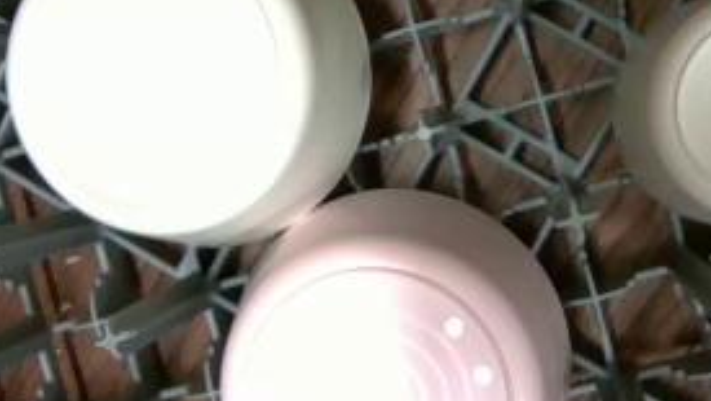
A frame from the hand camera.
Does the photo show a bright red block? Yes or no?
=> no
